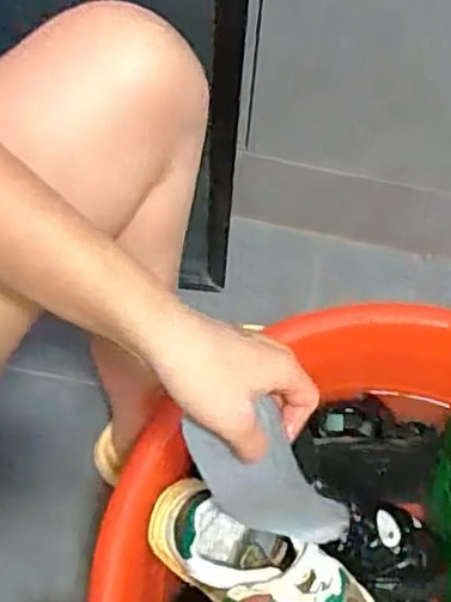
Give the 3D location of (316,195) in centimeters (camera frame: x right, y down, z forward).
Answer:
(10.5, -12.0, 85.8)

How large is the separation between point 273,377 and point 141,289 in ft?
0.30

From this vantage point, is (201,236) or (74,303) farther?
(201,236)

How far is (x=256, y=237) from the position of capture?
933 millimetres

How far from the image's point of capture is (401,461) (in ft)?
2.27

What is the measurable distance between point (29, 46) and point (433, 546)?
1.766 feet

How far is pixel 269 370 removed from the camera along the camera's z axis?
16.65 inches

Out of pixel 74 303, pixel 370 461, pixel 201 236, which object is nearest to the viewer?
pixel 74 303

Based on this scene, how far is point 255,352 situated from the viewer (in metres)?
0.42

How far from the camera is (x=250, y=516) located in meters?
0.52

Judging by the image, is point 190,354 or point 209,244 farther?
point 209,244

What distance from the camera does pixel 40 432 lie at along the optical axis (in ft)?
2.68

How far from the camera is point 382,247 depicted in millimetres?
915

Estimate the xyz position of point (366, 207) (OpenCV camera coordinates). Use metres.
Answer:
(0.163, -0.106, 0.856)

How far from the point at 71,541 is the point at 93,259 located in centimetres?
46.2

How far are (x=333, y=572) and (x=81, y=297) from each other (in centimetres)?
35.5

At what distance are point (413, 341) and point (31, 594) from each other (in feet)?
1.46

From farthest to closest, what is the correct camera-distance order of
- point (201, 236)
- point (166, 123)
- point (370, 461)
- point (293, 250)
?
point (293, 250) > point (201, 236) > point (370, 461) > point (166, 123)

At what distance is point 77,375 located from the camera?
0.83 metres

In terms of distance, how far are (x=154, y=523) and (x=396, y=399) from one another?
0.955 feet

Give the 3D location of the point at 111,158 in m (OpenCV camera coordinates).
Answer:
(-0.071, -0.089, 0.474)

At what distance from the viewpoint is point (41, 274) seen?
0.40m
